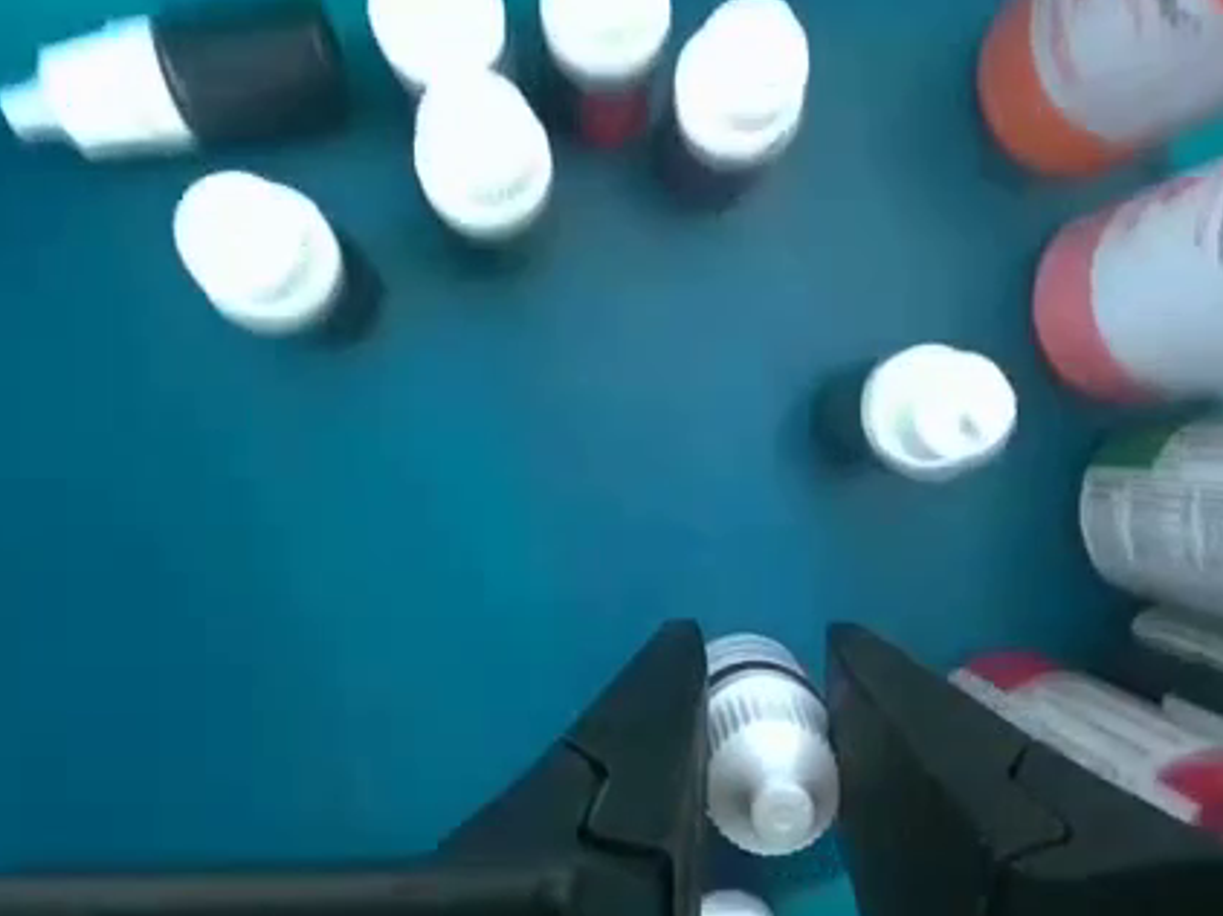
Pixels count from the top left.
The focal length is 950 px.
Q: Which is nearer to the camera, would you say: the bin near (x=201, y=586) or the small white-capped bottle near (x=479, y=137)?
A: Looks like the small white-capped bottle.
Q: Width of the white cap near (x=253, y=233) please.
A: It measures about 1.8 cm.
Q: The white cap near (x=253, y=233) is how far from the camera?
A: Its depth is about 11.6 cm.
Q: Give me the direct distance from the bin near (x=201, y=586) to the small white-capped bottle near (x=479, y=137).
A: Roughly 9.2 cm.
